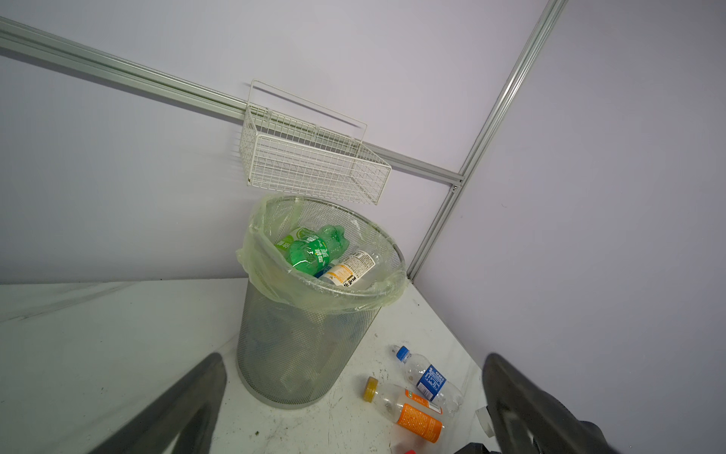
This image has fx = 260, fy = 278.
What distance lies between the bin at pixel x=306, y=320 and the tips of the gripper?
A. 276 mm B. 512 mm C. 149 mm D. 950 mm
A
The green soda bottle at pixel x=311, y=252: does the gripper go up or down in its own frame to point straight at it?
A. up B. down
B
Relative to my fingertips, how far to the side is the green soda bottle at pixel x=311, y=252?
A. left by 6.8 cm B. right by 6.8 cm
A
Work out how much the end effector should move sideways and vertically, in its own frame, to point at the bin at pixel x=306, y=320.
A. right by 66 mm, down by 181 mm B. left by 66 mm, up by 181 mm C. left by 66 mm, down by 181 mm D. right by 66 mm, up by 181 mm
C
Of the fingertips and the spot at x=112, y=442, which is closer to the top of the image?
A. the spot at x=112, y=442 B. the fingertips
B
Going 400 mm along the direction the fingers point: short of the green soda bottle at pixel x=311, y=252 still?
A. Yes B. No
B
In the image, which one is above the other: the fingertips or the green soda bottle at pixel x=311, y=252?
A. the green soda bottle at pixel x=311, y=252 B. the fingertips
A
